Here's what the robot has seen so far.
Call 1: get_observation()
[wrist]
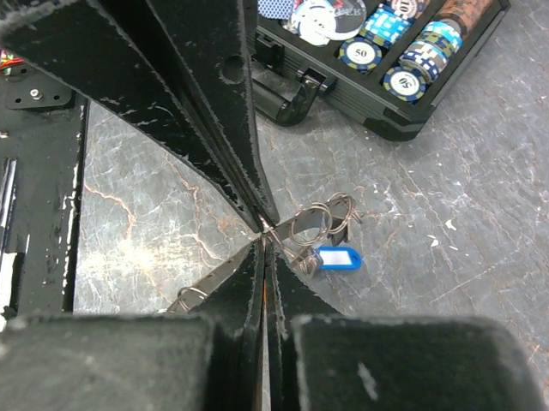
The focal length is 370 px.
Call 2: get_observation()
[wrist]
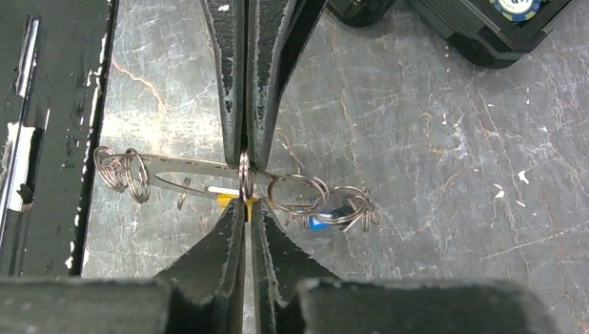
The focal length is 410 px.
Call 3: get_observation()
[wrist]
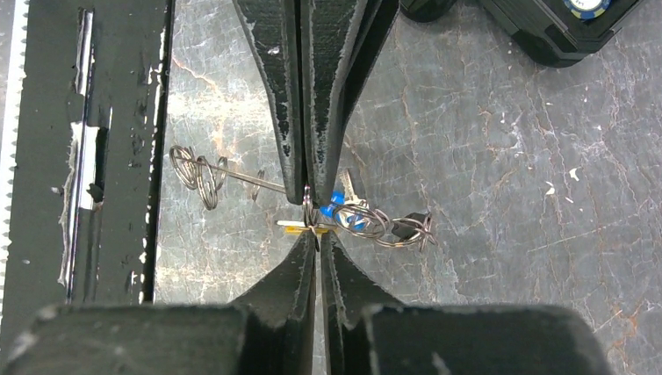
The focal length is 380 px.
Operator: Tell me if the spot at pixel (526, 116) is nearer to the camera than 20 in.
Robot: yes
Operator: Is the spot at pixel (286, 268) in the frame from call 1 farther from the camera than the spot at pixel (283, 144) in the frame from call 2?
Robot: no
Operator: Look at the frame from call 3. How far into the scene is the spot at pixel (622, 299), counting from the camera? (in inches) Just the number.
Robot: 12.7
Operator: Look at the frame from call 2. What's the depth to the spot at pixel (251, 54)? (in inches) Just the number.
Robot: 4.7
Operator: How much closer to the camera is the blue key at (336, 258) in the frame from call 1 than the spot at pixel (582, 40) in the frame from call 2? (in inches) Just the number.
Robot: 2.5
